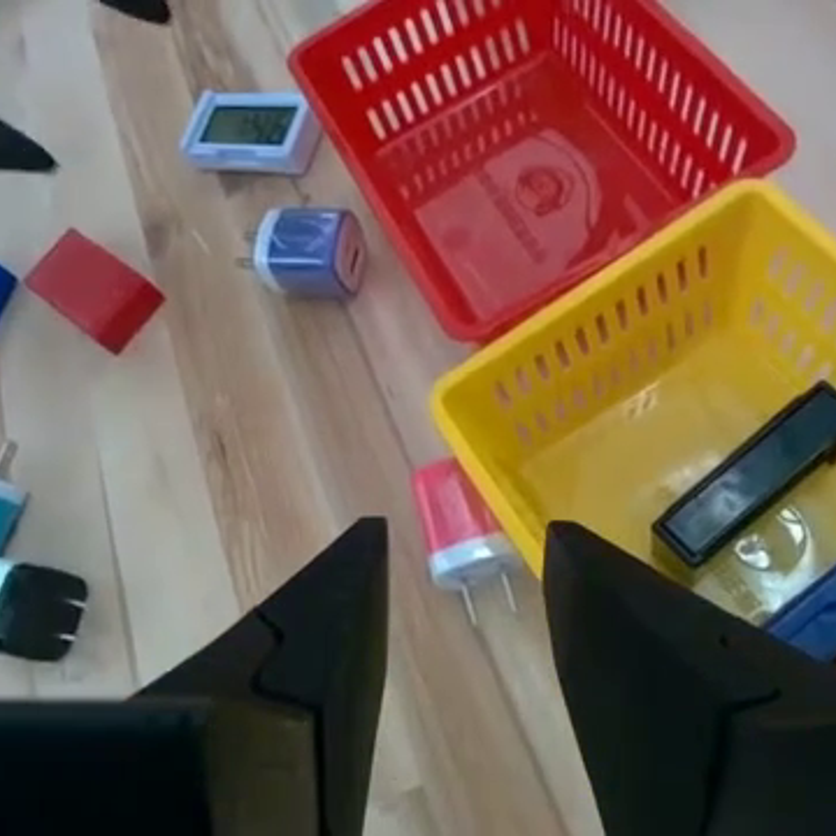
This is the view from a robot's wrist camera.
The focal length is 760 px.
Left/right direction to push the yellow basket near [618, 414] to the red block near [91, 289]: left.
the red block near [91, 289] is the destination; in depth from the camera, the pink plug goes farther
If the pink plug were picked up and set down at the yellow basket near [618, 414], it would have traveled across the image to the right.
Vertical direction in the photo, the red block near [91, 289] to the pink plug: down.
